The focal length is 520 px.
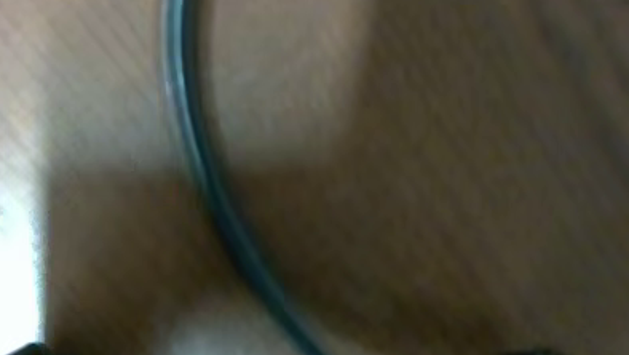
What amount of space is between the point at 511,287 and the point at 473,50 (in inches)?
1.80

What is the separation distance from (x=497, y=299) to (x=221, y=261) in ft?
0.178

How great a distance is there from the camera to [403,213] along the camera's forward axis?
3.87 inches

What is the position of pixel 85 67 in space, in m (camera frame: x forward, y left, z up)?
(0.089, 0.040, 0.019)

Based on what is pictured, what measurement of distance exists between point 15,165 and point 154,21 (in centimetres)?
3.6

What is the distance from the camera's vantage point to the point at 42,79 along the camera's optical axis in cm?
8.9

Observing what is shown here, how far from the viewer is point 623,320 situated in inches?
4.17

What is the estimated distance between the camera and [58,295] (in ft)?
0.307

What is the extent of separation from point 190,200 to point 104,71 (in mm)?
27

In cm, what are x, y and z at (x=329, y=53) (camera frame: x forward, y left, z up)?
(9.3, -0.3, 2.2)

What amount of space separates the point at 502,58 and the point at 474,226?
31 mm

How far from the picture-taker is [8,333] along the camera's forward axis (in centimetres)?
9.3

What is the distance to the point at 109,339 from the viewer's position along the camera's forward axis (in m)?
0.096

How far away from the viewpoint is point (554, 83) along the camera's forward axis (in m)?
0.098

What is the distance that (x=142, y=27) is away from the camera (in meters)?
0.089

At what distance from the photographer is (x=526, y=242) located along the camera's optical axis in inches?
4.00

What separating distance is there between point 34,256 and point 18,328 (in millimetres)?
14

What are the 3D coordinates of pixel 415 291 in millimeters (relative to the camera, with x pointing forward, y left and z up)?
(101, -19, -22)
